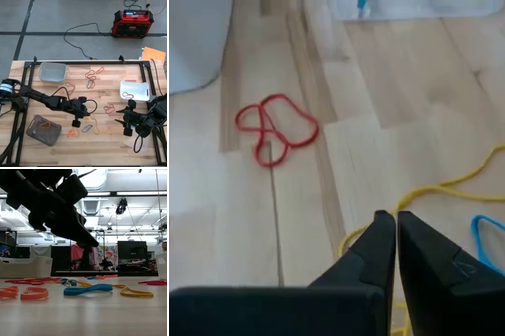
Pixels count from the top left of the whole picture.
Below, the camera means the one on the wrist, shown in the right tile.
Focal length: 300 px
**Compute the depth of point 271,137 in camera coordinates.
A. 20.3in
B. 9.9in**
B.

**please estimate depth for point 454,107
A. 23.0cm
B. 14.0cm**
A.

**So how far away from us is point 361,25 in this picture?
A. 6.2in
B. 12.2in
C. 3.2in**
B.

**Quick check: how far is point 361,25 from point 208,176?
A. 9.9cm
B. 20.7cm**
B.

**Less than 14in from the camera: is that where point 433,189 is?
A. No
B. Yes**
B.

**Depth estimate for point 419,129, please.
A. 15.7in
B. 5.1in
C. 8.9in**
C.

